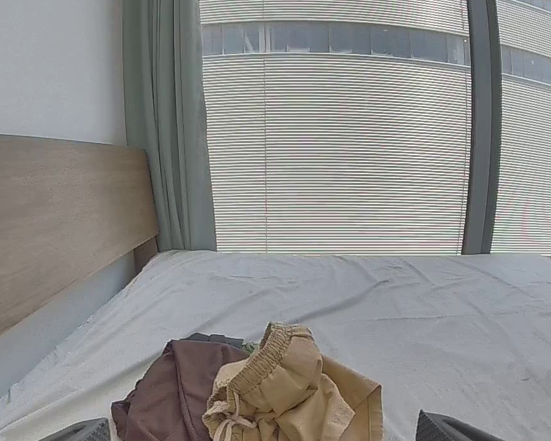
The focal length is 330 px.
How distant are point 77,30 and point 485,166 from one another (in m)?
1.831

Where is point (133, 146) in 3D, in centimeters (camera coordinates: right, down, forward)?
(-62.6, -34.1, 139.1)

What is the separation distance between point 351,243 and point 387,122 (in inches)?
24.38

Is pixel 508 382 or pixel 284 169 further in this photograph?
pixel 284 169

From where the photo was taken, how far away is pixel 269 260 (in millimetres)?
1359

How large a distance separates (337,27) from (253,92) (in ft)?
1.745

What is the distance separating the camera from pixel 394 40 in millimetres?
1515

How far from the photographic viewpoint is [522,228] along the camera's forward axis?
154.3 cm

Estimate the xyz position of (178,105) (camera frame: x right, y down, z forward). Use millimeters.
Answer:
(-405, -498, 1346)

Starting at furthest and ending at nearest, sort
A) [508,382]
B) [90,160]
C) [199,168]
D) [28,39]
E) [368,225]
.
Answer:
[368,225]
[199,168]
[90,160]
[28,39]
[508,382]

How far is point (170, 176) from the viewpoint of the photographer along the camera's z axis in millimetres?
1399

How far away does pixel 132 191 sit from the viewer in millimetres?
1230

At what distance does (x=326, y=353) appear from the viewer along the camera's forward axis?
0.665 metres

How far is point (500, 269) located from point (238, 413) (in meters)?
1.329

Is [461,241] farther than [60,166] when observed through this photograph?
Yes

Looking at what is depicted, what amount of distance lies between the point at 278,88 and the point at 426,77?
750 millimetres

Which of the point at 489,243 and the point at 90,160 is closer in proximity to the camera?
the point at 90,160

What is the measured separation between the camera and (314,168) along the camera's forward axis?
1577 millimetres

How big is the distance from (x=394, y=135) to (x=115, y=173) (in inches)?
49.90

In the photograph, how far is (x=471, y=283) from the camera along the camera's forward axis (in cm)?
109.5

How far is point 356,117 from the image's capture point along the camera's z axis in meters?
1.556

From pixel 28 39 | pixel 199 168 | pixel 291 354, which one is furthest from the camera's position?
pixel 199 168

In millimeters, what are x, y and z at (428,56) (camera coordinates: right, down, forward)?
(778, -845, 1528)
